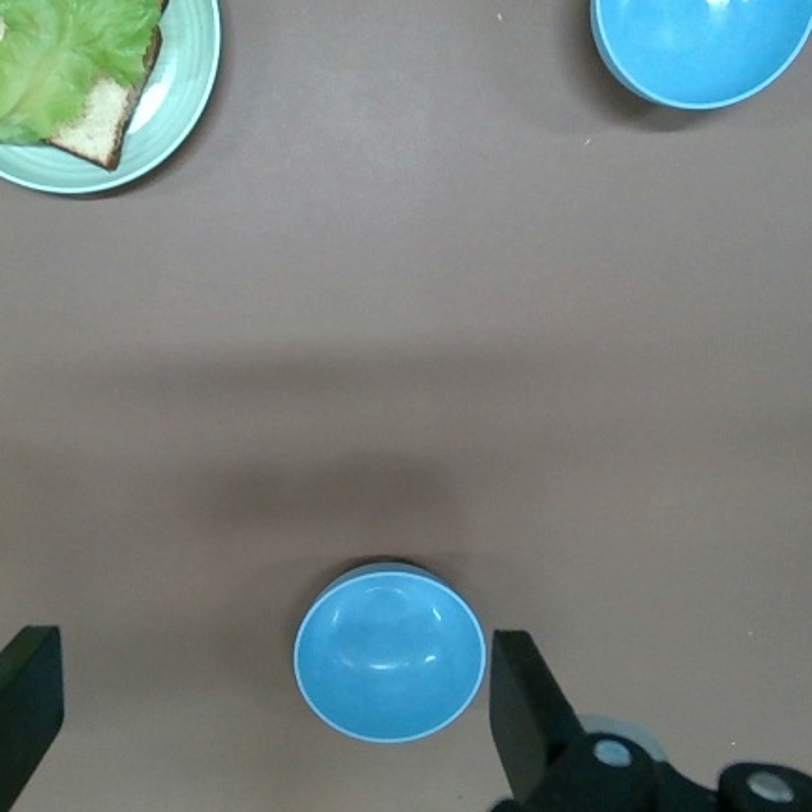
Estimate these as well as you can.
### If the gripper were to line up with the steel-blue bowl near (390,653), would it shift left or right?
right

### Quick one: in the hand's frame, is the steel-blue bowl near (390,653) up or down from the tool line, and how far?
down: 18.8 cm

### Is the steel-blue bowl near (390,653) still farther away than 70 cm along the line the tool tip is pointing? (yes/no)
no

